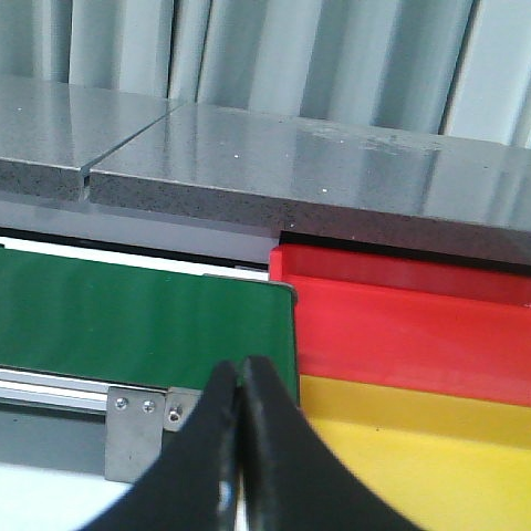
Query: Sideways and up-down adjustment to point the claw at the yellow tray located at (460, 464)? (Unit: mm) Roughly is fine. Format: JSON Count right and down as positive.
Result: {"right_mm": 147, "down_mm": 197}
Query: how far forward along the approach axis is the yellow tray relative to the finger tips
(Unit: mm) Roughly is fine. Format: JSON
Result: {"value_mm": 205}
